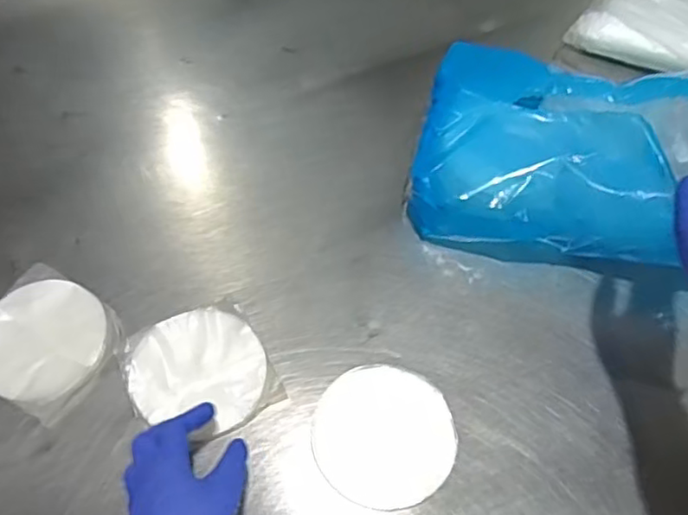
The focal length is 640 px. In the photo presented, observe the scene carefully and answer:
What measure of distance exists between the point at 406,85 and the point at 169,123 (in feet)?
0.989

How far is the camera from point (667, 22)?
816 millimetres

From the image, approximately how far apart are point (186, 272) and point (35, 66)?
41.9 cm

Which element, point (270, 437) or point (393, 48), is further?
point (393, 48)

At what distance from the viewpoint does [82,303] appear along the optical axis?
62.2cm

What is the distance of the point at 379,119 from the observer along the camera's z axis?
2.538 feet

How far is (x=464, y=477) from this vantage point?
1.806 ft

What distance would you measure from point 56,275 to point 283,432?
0.294 meters

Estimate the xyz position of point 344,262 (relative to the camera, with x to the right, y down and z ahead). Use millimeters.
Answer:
(0, 5, 655)

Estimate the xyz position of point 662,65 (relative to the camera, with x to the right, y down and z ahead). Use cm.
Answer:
(39.4, -23.9, 81.4)

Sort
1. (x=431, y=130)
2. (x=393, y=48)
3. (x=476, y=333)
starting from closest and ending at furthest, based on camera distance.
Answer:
(x=476, y=333), (x=431, y=130), (x=393, y=48)

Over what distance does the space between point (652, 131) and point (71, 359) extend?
0.595m

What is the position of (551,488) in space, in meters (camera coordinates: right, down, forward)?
(0.175, 0.196, 0.550)

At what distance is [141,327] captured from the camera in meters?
0.608

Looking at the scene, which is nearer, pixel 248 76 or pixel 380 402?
pixel 380 402

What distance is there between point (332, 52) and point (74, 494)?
619 mm

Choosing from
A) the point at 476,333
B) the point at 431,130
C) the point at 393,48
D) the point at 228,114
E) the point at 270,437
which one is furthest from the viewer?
the point at 393,48

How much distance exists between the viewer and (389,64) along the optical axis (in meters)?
0.844

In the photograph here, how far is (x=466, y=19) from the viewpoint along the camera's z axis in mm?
899

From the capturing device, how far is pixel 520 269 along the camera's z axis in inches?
26.56

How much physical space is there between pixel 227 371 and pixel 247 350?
28mm

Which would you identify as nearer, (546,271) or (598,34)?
(546,271)

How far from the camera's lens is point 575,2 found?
2.877 feet
